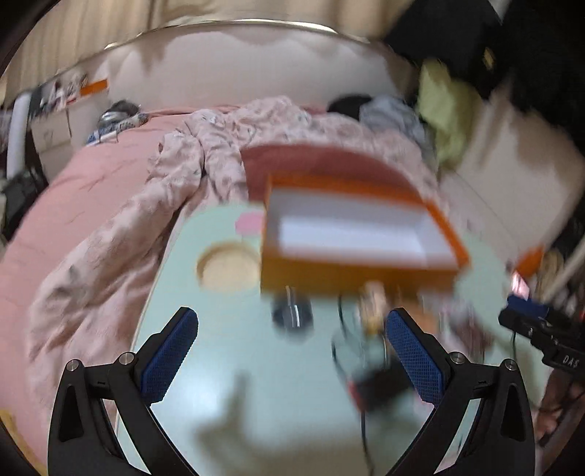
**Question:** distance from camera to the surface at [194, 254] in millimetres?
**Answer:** 255 mm.

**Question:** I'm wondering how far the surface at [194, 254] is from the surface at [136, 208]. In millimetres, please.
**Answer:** 167 mm.

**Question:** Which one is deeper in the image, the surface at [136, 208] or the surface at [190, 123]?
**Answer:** The surface at [190, 123].

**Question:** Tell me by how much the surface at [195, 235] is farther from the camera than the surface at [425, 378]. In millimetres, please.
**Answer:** 215 mm.

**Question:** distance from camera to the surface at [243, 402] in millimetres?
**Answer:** 148 mm.

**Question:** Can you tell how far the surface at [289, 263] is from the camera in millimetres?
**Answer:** 193 mm.

